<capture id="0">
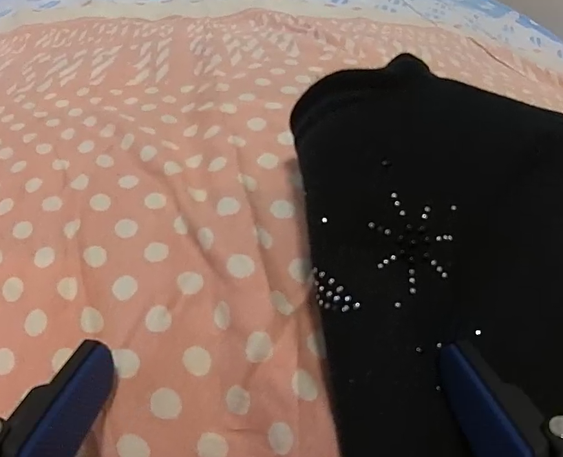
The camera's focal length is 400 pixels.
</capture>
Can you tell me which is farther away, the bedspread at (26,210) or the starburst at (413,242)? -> The bedspread.
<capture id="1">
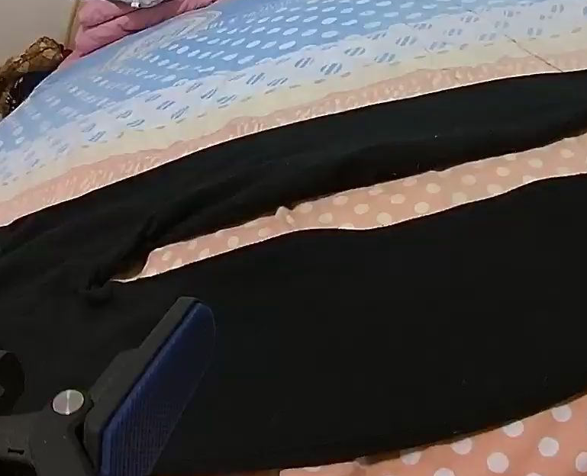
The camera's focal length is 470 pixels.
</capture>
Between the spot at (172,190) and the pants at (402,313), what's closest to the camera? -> The closer one is the pants at (402,313).
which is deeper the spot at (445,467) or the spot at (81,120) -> Looks like the spot at (81,120).
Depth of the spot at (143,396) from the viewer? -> Roughly 8.2 cm.
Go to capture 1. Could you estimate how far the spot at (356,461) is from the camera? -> It's about 20.9 cm away.
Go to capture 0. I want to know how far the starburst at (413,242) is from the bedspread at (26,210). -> Close to 16.4 cm.
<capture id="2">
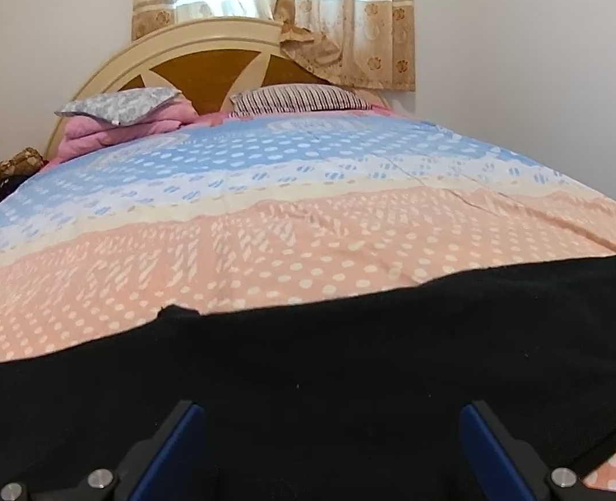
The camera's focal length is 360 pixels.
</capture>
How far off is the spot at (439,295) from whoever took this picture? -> I'd estimate 21.0 cm.
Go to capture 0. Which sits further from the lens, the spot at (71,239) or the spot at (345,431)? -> The farther one is the spot at (71,239).
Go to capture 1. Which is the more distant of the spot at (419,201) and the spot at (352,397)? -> Probably the spot at (419,201).
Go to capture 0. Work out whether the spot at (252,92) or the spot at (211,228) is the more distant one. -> Probably the spot at (252,92).
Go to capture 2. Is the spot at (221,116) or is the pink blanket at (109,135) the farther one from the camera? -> the spot at (221,116)
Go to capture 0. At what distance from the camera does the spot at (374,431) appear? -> Somewhere near 10.1 cm.
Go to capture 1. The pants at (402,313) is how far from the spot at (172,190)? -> Around 26.7 cm, point to point.
